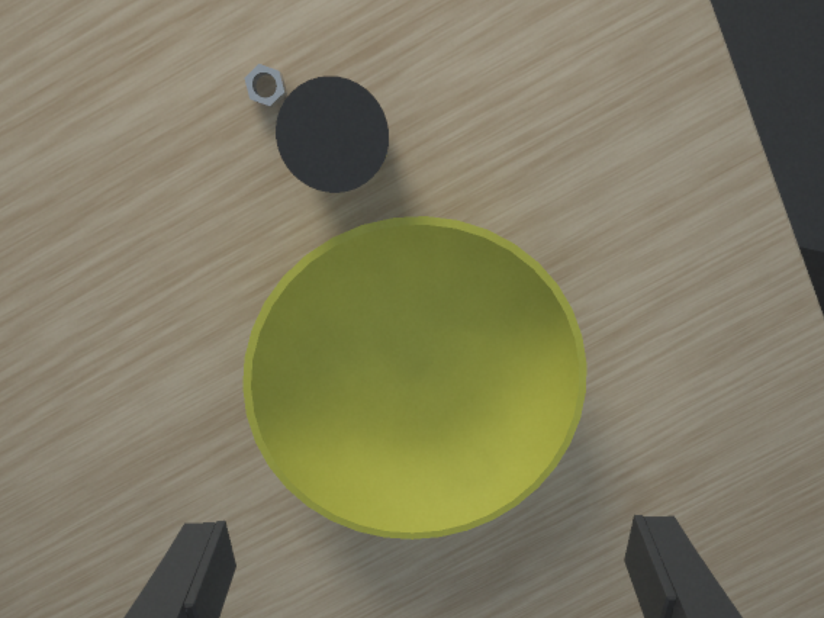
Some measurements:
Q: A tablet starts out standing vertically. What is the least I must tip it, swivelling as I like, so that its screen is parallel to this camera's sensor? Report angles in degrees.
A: 75 deg
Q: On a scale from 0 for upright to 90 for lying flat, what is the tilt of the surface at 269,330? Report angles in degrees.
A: 29 deg
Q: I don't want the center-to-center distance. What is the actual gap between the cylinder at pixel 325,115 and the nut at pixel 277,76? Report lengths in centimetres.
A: 1 centimetre
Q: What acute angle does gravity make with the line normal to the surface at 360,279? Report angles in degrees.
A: 33 deg
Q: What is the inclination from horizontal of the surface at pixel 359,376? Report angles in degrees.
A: 0 deg
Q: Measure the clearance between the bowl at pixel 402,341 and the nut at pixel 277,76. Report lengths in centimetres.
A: 6 centimetres
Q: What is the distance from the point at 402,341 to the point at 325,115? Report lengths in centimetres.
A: 10 centimetres
